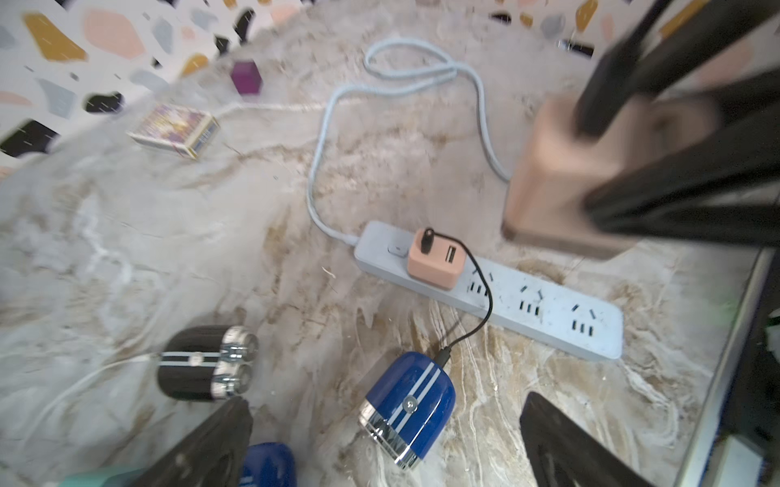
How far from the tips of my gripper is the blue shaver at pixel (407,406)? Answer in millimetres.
approximately 109 millimeters
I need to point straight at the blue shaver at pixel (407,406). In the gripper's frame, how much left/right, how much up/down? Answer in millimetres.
16 millimeters to the right and 88 millimeters down
